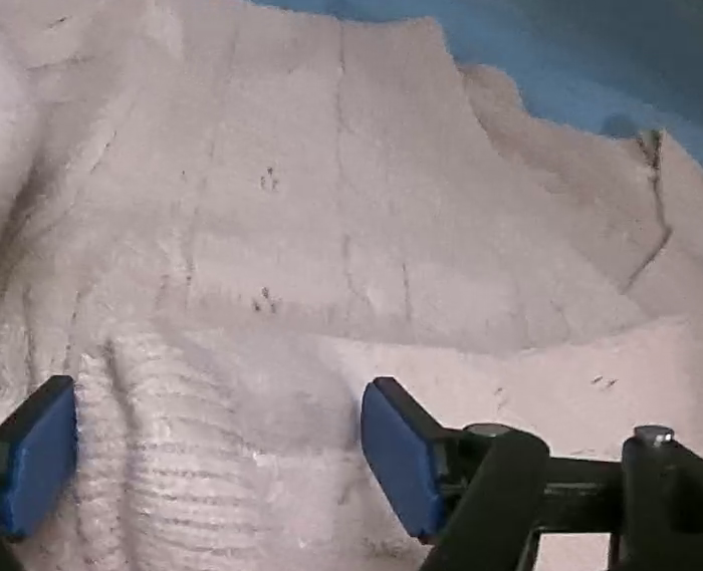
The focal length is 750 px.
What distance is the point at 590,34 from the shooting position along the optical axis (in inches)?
19.21

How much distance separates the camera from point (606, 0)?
558 mm

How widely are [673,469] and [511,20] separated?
0.398 m

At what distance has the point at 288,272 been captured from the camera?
21.7cm

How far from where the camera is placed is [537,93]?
37.0 centimetres

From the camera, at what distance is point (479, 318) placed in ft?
0.786

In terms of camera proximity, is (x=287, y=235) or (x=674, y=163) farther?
(x=674, y=163)

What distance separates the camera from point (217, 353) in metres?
0.181

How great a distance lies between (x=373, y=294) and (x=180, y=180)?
2.65 inches

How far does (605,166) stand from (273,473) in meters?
0.245

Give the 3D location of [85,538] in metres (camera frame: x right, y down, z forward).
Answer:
(-0.053, 0.053, 0.143)

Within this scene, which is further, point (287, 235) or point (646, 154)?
point (646, 154)

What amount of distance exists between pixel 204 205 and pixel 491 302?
9.9 cm

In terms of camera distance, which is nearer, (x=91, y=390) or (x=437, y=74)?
(x=91, y=390)

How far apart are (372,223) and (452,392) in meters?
0.071

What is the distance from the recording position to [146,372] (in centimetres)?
16.7

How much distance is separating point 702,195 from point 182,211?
27.9 cm

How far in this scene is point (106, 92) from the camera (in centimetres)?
22.5

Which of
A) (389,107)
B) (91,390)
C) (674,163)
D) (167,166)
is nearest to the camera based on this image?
(91,390)

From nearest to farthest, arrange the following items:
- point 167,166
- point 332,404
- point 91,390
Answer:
point 91,390
point 332,404
point 167,166

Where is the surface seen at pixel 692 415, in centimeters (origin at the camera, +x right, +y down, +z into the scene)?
(11.7, 4.6, 23.6)

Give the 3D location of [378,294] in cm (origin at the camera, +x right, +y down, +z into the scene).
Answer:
(0.8, 0.3, 22.8)

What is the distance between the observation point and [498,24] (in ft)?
1.390
